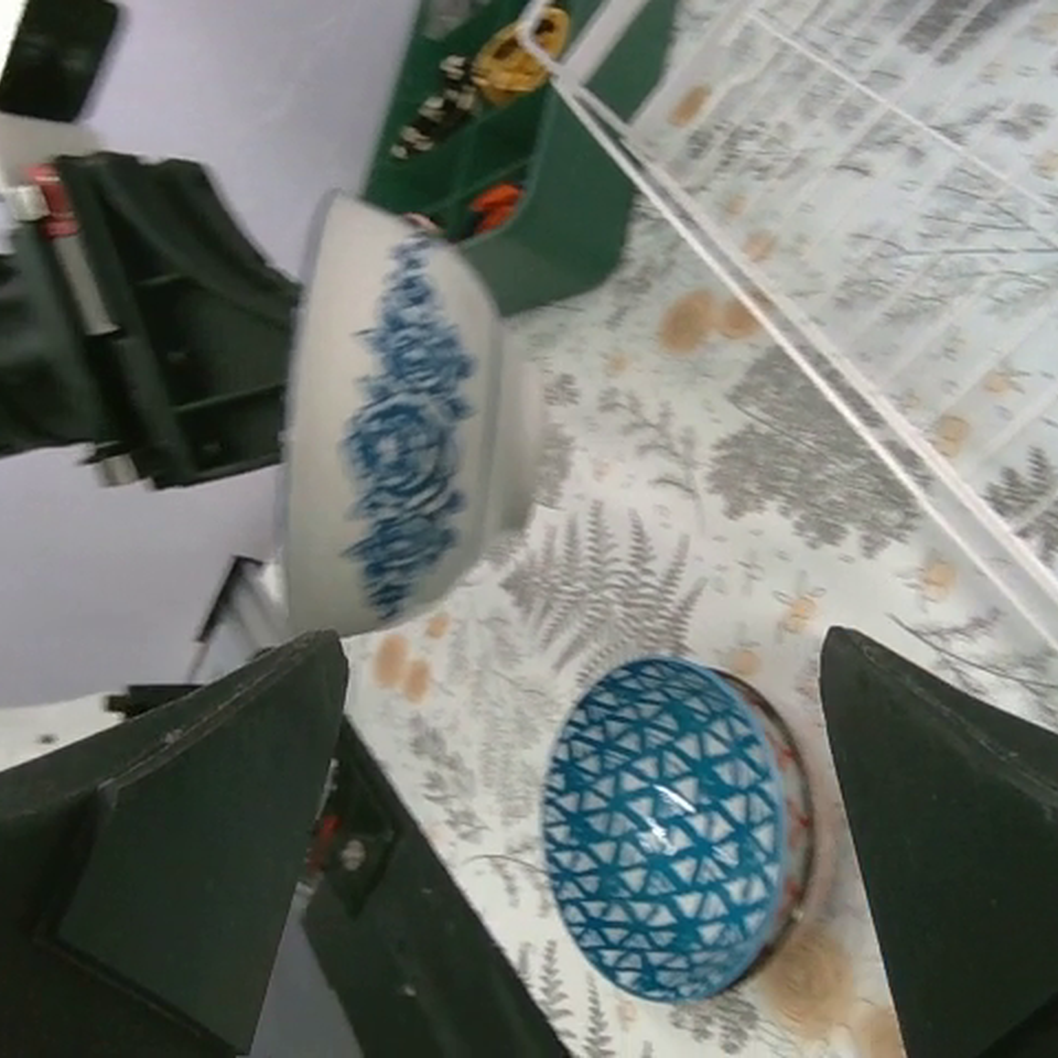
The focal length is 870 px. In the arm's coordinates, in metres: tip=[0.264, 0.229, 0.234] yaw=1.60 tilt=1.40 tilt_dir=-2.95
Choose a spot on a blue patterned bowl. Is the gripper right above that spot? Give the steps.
Blue patterned bowl: pixel (668, 858)
Where the gripper would land: (1044, 802)
Offset right in the picture ≈ -0.126 m
Offset up in the picture ≈ -0.010 m
Picture right, in the arm's axes = (cos(yaw), sin(yaw)) = (cos(1.60), sin(1.60)) = (-0.029, 1.000)
Picture up, in the arm's axes = (-sin(yaw), cos(yaw)) = (-1.000, -0.029)
Move = offset right * picture right + offset up * picture up = -0.126 * (-0.029, 1.000) + (-0.010) * (-1.000, -0.029) = (0.014, -0.126) m
New position = tip + move = (0.264, 0.229) + (0.014, -0.126) = (0.278, 0.103) m
Distance to move = sqrt(0.014^2 + (-0.126)^2) = 0.127 m
Lined up (within 0.02 m)? 0.127 >= 0.02, so no
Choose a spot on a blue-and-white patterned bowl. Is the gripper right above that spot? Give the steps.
Blue-and-white patterned bowl: pixel (415, 424)
Where the gripper would land: (1044, 802)
Offset right in the picture ≈ -0.033 m
Offset up in the picture ≈ 0.054 m
Picture right, in the arm's axes = (cos(yaw), sin(yaw)) = (cos(1.60), sin(1.60)) = (-0.029, 1.000)
Picture up, in the arm's axes = (-sin(yaw), cos(yaw)) = (-1.000, -0.029)
Move = offset right * picture right + offset up * picture up = -0.033 * (-0.029, 1.000) + 0.054 * (-1.000, -0.029) = (-0.053, -0.035) m
New position = tip + move = (0.264, 0.229) + (-0.053, -0.035) = (0.211, 0.194) m
Distance to move = sqrt((-0.053)^2 + (-0.035)^2) = 0.064 m
Lined up (within 0.02 m)? 0.064 >= 0.02, so no
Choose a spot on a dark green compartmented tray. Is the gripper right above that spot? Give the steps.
Dark green compartmented tray: pixel (560, 241)
Where the gripper would land: (1044, 802)
Offset right in the picture ≈ -0.176 m
Offset up in the picture ≈ 0.333 m
Picture right, in the arm's axes = (cos(yaw), sin(yaw)) = (cos(1.60), sin(1.60)) = (-0.029, 1.000)
Picture up, in the arm's axes = (-sin(yaw), cos(yaw)) = (-1.000, -0.029)
Move = offset right * picture right + offset up * picture up = -0.176 * (-0.029, 1.000) + 0.333 * (-1.000, -0.029) = (-0.328, -0.186) m
New position = tip + move = (0.264, 0.229) + (-0.328, -0.186) = (-0.064, 0.043) m
Distance to move = sqrt((-0.328)^2 + (-0.186)^2) = 0.377 m
Lined up (within 0.02 m)? 0.377 >= 0.02, so no
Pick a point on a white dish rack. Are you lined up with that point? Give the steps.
White dish rack: pixel (944, 263)
Where the gripper would land: (1044, 802)
Offset right in the picture ≈ 0.012 m, after correcting for the viewing angle (in raw pixels, the point is left of the landing spot)
Offset up in the picture ≈ 0.224 m
Picture right, in the arm's axes = (cos(yaw), sin(yaw)) = (cos(1.60), sin(1.60)) = (-0.029, 1.000)
Picture up, in the arm's axes = (-sin(yaw), cos(yaw)) = (-1.000, -0.029)
Move = offset right * picture right + offset up * picture up = 0.012 * (-0.029, 1.000) + 0.224 * (-1.000, -0.029) = (-0.224, 0.006) m
New position = tip + move = (0.264, 0.229) + (-0.224, 0.006) = (0.040, 0.235) m
Distance to move = sqrt((-0.224)^2 + 0.006^2) = 0.224 m
Lined up (within 0.02 m)? 0.224 >= 0.02, so no
